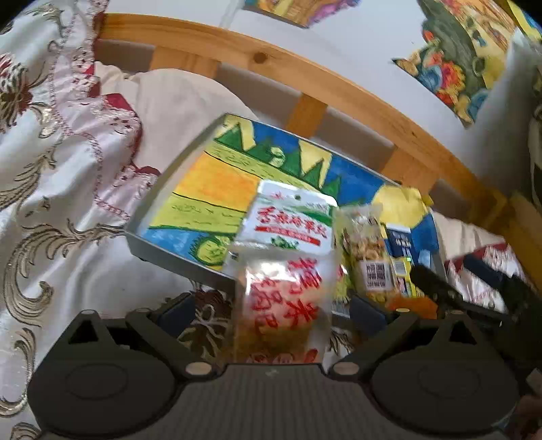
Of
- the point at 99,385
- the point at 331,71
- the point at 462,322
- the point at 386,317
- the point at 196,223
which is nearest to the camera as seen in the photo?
the point at 99,385

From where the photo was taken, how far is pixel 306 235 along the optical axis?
0.26 metres

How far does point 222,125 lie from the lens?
0.34 metres

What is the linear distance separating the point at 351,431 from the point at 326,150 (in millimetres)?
373

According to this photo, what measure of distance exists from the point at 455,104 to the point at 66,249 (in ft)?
2.20

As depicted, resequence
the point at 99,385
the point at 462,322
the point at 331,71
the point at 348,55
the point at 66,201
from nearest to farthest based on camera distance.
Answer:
the point at 99,385 → the point at 462,322 → the point at 66,201 → the point at 331,71 → the point at 348,55

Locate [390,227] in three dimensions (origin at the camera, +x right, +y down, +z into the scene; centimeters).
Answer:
(17.2, -1.1, 34.2)

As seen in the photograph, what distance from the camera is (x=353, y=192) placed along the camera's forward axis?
14.40 inches

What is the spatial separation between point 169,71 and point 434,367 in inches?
17.03

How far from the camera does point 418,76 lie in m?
0.36

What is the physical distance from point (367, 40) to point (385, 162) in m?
0.24

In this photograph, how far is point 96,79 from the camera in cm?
22.7

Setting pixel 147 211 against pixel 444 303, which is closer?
pixel 444 303

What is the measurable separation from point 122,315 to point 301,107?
1.213 ft

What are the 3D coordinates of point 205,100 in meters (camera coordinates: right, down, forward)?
(-0.101, -0.201, 0.327)

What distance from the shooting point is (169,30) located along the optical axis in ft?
0.92

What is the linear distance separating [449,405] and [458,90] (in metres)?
0.58

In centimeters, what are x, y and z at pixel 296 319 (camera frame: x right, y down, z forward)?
(1.5, 5.5, 15.6)

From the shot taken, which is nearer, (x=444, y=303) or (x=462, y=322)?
(x=462, y=322)

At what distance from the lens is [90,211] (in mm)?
207

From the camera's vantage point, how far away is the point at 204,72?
1.083 feet

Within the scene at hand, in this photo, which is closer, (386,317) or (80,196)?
(386,317)

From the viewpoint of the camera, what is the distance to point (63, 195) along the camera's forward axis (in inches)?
6.31
